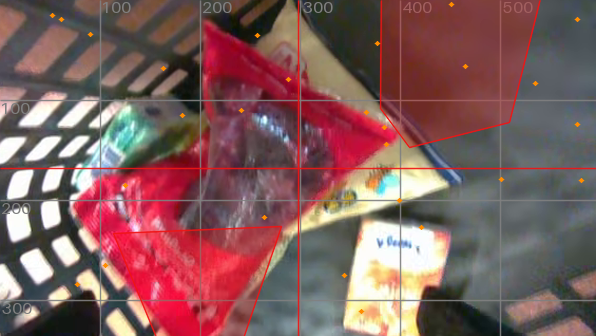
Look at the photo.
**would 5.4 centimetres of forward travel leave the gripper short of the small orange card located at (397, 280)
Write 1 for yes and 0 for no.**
1

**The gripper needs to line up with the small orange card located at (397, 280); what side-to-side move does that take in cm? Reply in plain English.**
8.2 centimetres right to line up with the small orange card located at (397, 280).

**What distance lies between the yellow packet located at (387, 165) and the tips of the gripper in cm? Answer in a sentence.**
It measures 11.0 centimetres.

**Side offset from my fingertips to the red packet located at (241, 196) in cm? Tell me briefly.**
Roughly 0.9 centimetres left.

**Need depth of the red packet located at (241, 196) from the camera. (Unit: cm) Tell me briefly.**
16.2 centimetres from the camera.

